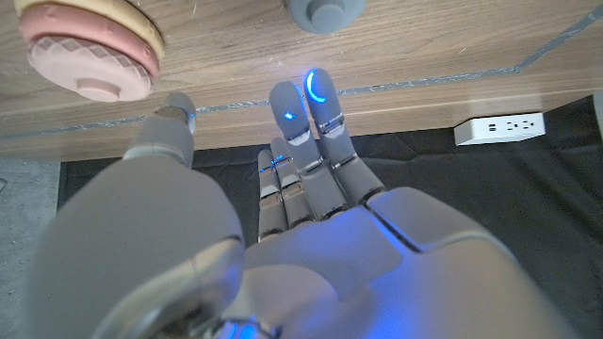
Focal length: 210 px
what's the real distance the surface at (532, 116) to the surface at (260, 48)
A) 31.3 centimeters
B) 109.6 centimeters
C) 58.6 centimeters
C
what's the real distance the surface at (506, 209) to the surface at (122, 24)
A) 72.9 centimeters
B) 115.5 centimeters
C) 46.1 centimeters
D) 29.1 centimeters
A
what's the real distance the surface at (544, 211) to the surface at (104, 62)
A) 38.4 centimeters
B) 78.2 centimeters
B
